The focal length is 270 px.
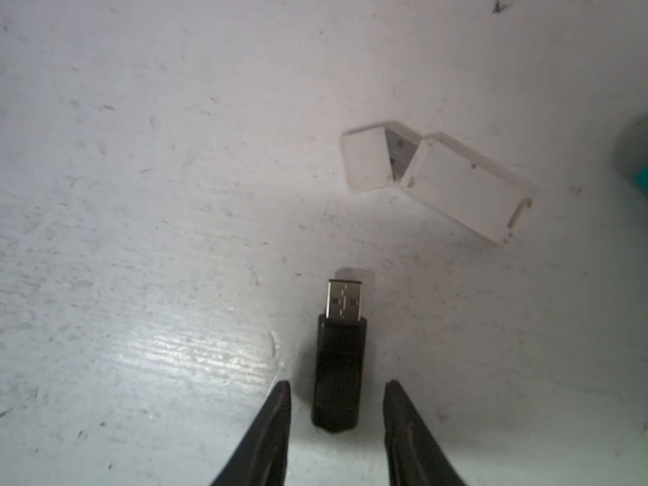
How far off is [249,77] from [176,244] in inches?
2.36

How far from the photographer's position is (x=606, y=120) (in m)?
0.090

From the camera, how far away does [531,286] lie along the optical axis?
9.6 centimetres

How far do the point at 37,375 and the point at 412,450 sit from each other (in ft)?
0.440

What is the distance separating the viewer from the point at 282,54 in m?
0.093

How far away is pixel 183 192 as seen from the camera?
3.86 inches

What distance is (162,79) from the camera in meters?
0.095

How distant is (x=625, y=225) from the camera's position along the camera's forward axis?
0.302 feet

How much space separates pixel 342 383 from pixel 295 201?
0.205 ft

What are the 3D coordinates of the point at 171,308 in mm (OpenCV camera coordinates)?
(-55, 22, 102)

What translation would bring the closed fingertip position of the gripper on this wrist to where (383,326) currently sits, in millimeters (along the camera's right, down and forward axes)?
(17, -21, 5)

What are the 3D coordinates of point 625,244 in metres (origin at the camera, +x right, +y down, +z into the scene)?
(0.109, 0.001, 0.093)

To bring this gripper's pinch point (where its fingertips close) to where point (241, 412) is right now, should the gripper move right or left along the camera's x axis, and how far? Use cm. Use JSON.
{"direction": "left", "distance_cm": 3.6}

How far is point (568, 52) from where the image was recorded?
89mm

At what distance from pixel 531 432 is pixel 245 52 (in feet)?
0.543

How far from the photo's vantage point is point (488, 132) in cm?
9.2

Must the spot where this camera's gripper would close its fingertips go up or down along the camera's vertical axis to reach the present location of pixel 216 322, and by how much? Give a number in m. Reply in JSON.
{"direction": "up", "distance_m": 0.023}

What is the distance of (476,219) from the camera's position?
3.50 inches

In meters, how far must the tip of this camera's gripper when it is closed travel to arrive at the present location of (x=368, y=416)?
0.019

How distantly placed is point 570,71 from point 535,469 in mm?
137

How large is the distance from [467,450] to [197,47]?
0.550 feet

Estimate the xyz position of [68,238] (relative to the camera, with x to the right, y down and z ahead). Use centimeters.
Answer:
(-9.1, -0.2, 10.1)
